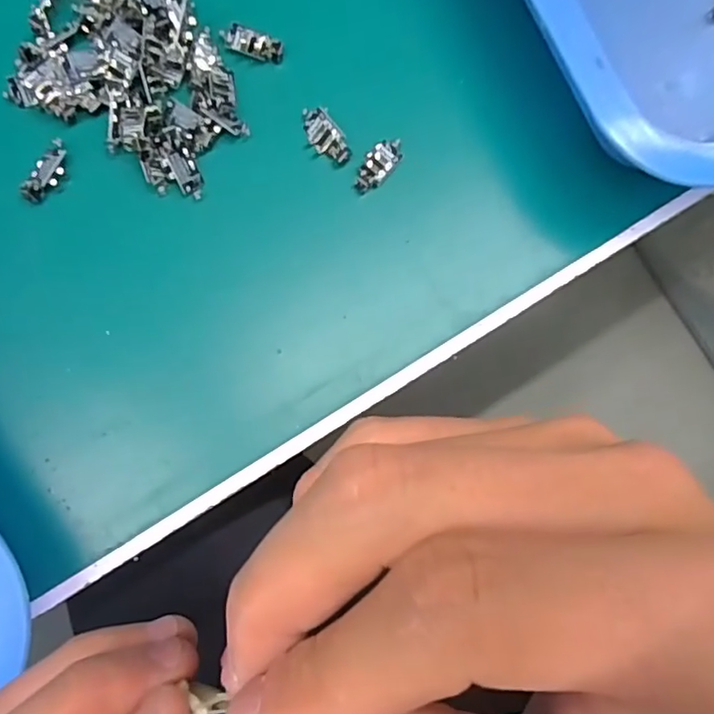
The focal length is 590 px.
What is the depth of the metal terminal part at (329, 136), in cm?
25.0
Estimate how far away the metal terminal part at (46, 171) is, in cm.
23.6
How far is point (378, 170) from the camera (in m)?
0.248
